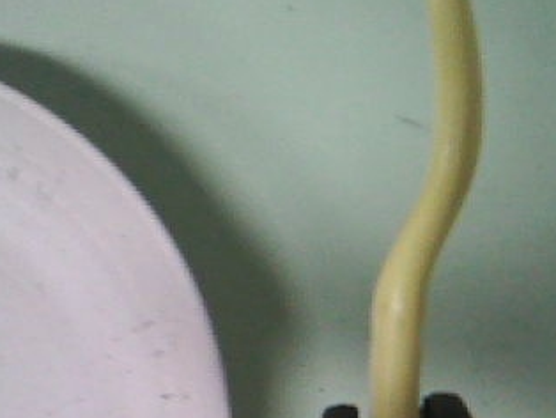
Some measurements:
The point at 351,92 is at a depth of 22.5 cm.
The scene depth at the point at 172,0 is 23.2 cm.
The point at 466,23 has a depth from the camera of 20.7 cm.
Measured from the camera, the point at 25,300 is 22.5 cm away.
Measured from the camera, the point at 154,172 is 22.8 cm away.
